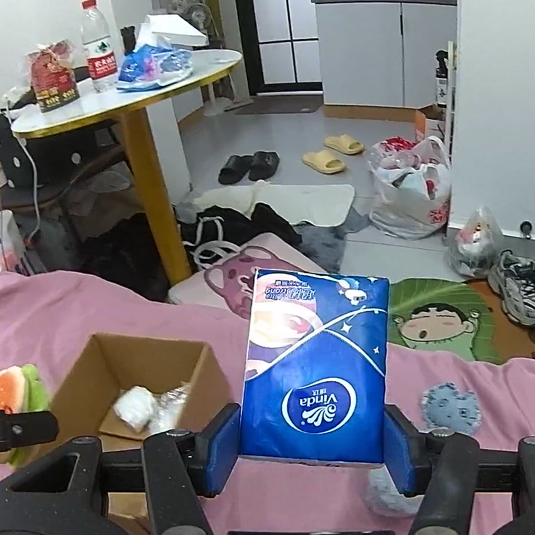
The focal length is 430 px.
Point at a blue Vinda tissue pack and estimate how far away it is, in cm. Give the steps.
Position in the image: (313, 401)
Edges: (310, 460), (321, 275)
Size in the image = √((321 − 310)² + (460 − 275)²) = 185 px
Real size ≈ 6.2 cm
Depth = focal length × real size ÷ size in the image = 430 × 6.2 ÷ 185 = 14.4 cm
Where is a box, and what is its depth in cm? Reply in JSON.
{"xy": [112, 365], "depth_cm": 47.8}
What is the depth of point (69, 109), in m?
0.714
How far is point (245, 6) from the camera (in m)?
2.504
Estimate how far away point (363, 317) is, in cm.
14.2
